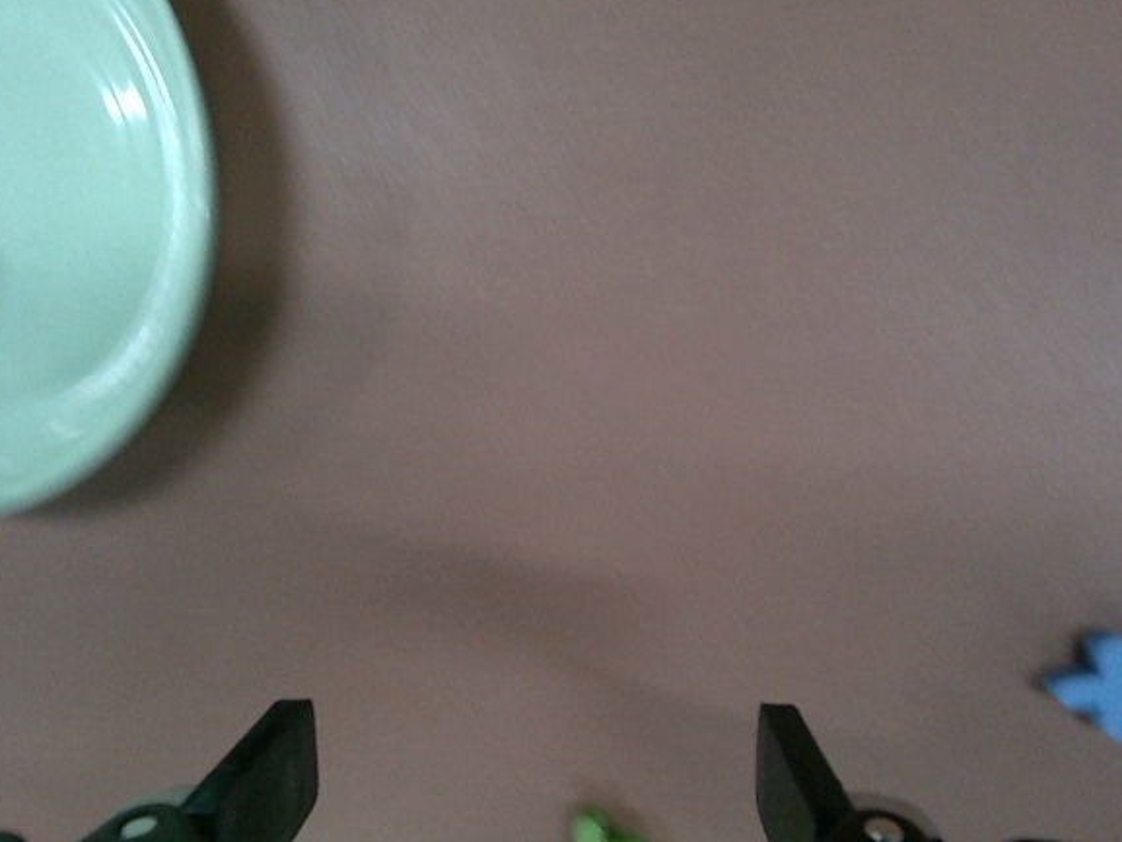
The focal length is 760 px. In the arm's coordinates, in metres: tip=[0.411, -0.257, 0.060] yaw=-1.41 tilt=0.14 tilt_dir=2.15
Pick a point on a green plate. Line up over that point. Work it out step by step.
Green plate: pixel (82, 131)
Going straight down, the gripper lands at: (578, 632)
Error right in the image ≈ -0.143 m
Error up in the image ≈ 0.152 m
Image right, in the arm's axes = (cos(yaw), sin(yaw)) = (cos(-1.41), sin(-1.41)) = (0.160, -0.987)
Image up, in the arm's axes = (-sin(yaw), cos(yaw)) = (0.987, 0.160)
Move = error right × image right + error up × image up = -0.143 × (0.160, -0.987) + 0.152 × (0.987, 0.160) = (0.127, 0.165) m
Goal = tip + move = (0.411, -0.257) + (0.127, 0.165) = (0.538, -0.092) m
Distance to move = √(0.127² + 0.165²) = 0.208 m
Lined up already (within 0.02 m)? 0.208 ≥ 0.02, so no
